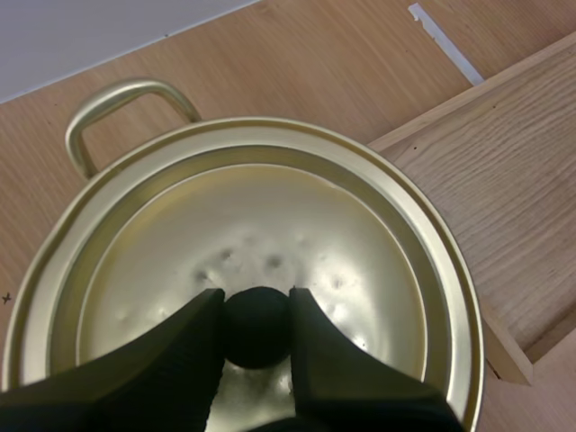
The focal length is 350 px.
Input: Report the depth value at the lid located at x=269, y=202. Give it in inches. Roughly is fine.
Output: 6
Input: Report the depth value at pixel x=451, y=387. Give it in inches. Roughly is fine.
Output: 5
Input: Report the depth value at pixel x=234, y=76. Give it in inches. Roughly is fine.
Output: 10
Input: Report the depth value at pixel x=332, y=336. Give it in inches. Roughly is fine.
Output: 3
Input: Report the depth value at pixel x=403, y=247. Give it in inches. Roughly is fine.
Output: 6
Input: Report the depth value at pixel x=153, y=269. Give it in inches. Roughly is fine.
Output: 5
